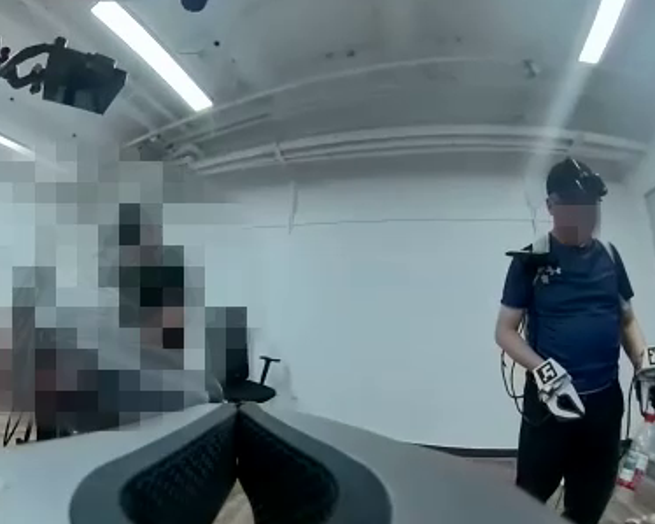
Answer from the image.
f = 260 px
the point at (272, 326) depth value	9.0 feet
distance from camera to the point at (198, 41)	6.7 feet
the point at (321, 305) observed depth	8.9 feet
nearer the camera, the point at (324, 67) or the point at (205, 256)	the point at (324, 67)
the point at (331, 288) depth	9.0 feet
